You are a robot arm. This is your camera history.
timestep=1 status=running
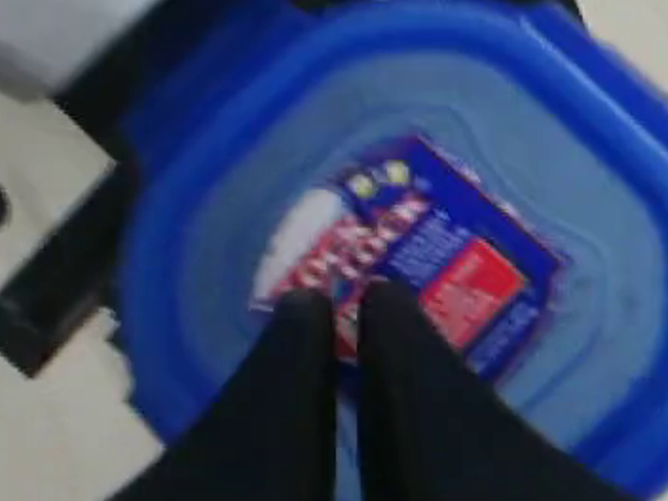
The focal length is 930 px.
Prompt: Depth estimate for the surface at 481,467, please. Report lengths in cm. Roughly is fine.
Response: 8 cm

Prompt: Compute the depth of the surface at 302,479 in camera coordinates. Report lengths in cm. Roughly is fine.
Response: 8 cm

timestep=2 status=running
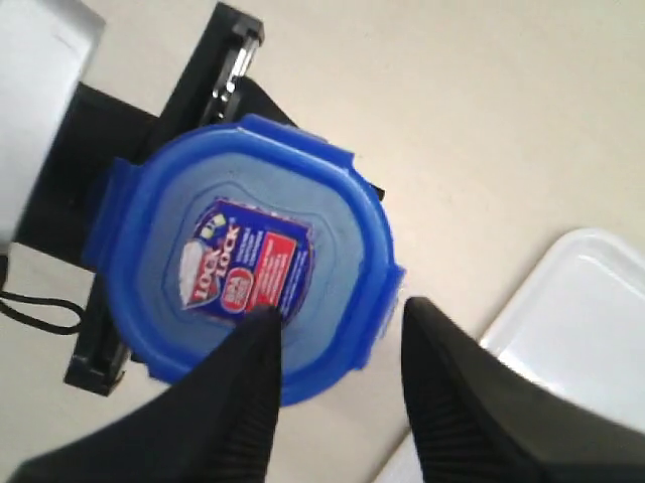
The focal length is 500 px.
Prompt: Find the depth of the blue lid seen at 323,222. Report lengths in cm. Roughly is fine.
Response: 13 cm

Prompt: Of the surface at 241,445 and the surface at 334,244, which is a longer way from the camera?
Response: the surface at 334,244

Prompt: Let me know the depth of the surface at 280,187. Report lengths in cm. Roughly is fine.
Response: 13 cm

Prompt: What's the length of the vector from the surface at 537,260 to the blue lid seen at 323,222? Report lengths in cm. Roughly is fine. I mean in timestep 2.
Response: 28 cm

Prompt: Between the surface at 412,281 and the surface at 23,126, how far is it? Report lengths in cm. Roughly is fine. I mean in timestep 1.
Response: 24 cm

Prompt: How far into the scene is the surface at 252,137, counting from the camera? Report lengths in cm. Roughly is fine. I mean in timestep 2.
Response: 13 cm

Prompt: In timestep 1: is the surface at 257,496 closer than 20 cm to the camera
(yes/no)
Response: yes

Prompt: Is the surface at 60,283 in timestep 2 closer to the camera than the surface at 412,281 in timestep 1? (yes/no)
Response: no

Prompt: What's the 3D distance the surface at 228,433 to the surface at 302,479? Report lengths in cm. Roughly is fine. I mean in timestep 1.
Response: 1 cm

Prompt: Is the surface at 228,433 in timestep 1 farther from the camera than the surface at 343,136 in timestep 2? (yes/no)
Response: no

